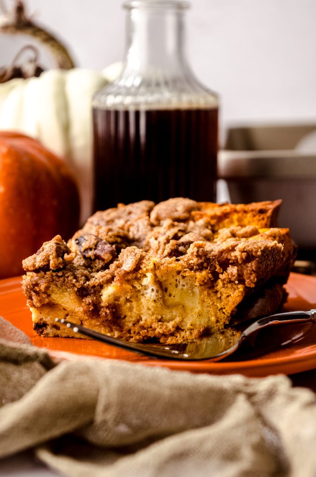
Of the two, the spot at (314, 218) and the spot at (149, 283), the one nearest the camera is the spot at (149, 283).
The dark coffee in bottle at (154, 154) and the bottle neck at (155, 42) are 7cm apart.
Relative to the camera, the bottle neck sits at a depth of 62cm.
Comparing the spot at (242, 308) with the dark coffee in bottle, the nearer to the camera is the spot at (242, 308).
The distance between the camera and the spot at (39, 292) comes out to 46cm.
